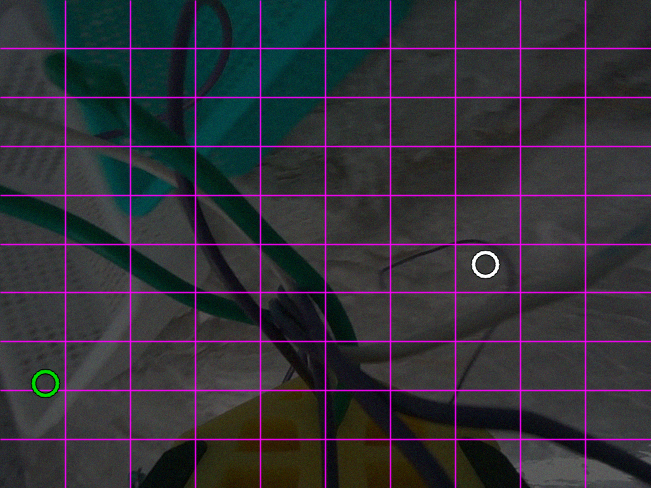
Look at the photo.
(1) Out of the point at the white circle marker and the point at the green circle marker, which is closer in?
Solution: the point at the white circle marker
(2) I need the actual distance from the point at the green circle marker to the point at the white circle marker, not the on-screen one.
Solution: 17.1 inches
